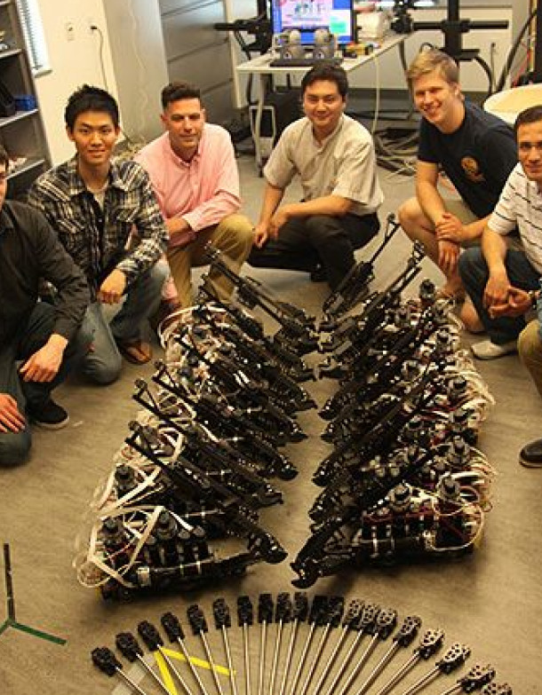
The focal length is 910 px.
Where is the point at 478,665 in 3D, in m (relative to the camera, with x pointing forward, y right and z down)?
(1.98, 0.46, 0.70)

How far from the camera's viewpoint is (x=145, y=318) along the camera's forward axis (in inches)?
133

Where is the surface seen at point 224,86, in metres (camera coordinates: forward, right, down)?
(6.33, -0.32, -1.81)

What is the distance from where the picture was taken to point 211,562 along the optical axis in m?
2.21

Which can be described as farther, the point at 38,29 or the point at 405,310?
the point at 38,29

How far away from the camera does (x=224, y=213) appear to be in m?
3.55

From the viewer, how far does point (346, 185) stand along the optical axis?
139 inches

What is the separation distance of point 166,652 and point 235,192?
1999 millimetres

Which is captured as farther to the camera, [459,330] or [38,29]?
[38,29]

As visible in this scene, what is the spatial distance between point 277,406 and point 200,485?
1.53 ft

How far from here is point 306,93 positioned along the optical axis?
3448 millimetres

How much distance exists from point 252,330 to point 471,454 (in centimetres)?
86

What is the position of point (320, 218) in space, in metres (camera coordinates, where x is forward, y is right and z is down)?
(3.55, 0.19, -0.50)

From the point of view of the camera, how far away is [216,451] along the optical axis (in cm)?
236

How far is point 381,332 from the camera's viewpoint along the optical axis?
283 centimetres

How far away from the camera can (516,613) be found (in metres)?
2.12

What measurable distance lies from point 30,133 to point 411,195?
2.02 m

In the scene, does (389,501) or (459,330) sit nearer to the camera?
(389,501)

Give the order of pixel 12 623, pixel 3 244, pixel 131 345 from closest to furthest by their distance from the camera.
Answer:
pixel 12 623, pixel 3 244, pixel 131 345

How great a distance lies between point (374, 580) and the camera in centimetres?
226

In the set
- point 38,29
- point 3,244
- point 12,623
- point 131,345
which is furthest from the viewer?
point 38,29

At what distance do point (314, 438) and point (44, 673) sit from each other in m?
1.11

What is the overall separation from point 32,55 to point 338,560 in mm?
3885
